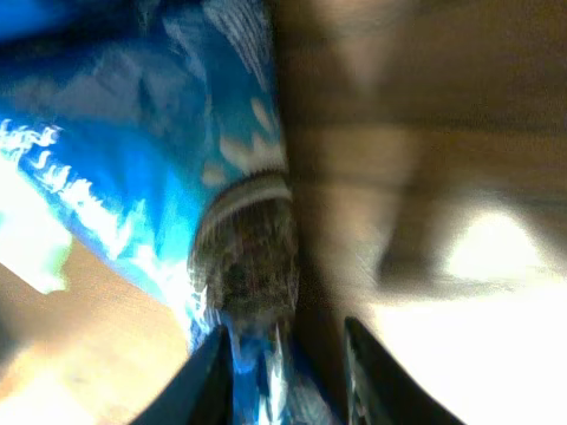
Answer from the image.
The photo places the surface at (349,150) at a depth of 8.6 cm.
The 3D distance between the surface at (230,54) and the surface at (534,152) comes to 6.2 cm.
As far as I can tell, the surface at (301,180) is 9.8 cm from the camera.
